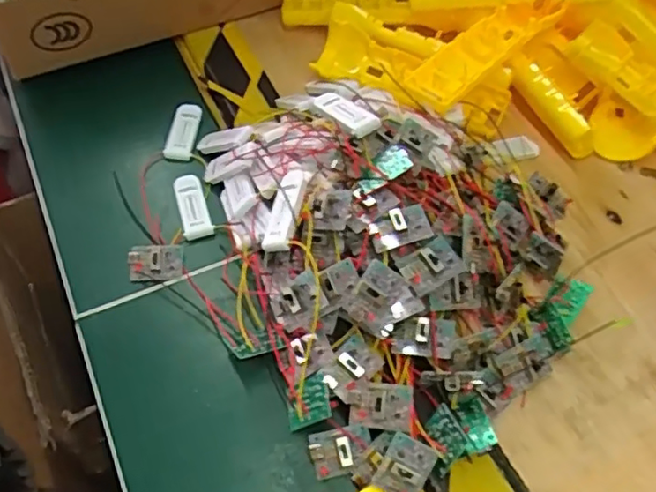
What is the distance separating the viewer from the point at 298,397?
0.370m

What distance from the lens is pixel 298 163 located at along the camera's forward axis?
1.372 feet

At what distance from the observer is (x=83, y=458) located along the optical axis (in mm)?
662

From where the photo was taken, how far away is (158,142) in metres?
0.503

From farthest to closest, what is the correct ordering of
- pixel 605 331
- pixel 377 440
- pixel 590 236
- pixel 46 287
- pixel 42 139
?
pixel 46 287 > pixel 42 139 > pixel 590 236 > pixel 605 331 > pixel 377 440

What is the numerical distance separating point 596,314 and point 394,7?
31.4 cm

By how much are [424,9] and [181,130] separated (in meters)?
0.228

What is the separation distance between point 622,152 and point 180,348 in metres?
0.364

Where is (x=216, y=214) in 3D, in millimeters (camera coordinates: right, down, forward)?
(-88, -25, 484)

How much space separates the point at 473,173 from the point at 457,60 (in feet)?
0.325

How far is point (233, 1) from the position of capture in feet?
1.774

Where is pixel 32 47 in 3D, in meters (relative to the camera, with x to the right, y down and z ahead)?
(-0.240, -0.162, 0.497)

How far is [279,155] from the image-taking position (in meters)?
0.430

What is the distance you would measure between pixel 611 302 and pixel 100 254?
35.5 cm

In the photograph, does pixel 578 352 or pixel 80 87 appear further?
pixel 80 87

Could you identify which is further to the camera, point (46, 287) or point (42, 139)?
point (46, 287)

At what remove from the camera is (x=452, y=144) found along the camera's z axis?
42.9cm

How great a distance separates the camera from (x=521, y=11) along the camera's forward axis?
0.491 m

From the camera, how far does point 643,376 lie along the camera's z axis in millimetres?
383

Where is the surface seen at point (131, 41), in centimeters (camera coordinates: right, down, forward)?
(-17.2, -17.9, 53.8)

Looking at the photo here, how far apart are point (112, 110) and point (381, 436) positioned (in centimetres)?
34.8

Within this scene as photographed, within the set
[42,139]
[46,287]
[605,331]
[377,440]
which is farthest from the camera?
[46,287]
